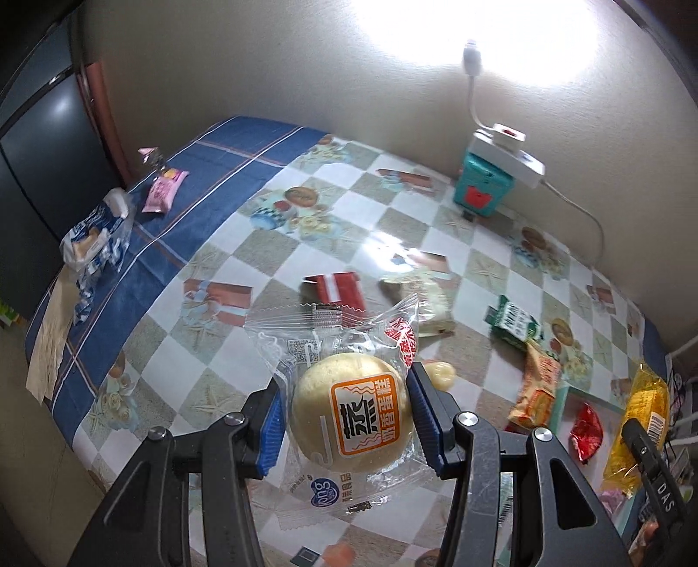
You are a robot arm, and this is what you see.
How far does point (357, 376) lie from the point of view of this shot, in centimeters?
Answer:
Approximately 10 centimeters.
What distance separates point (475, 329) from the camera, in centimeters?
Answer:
Roughly 29 centimeters.
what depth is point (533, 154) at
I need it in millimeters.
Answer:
Close to 304 millimeters.
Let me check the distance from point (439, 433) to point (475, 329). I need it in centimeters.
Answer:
It comes to 25 centimeters.
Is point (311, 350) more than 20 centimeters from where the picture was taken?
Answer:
No
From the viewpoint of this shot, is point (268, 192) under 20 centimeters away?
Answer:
No
